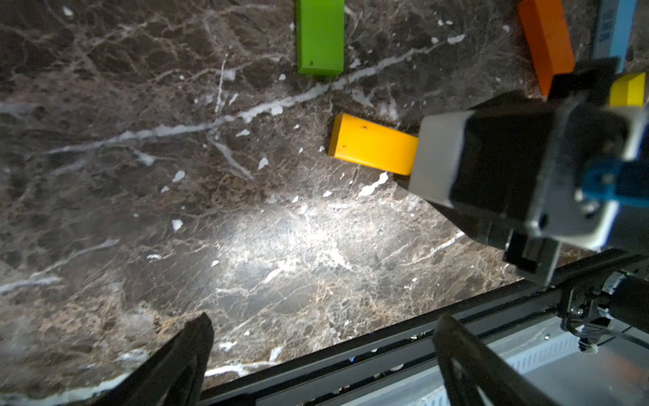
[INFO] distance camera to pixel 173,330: 17 cm
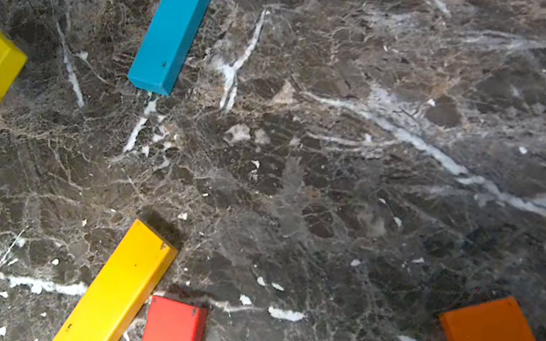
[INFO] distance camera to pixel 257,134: 25 cm
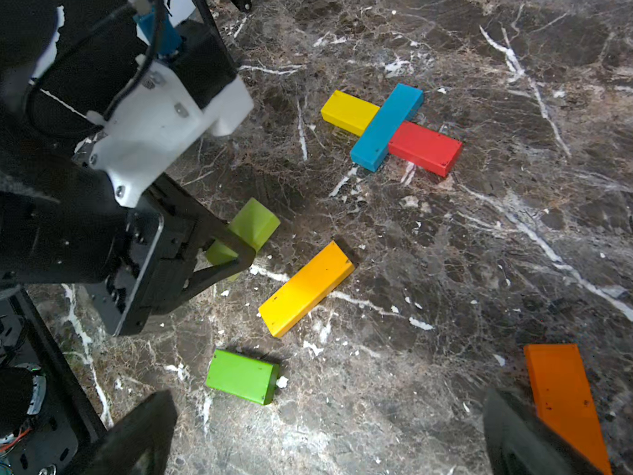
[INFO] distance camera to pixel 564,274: 23 cm
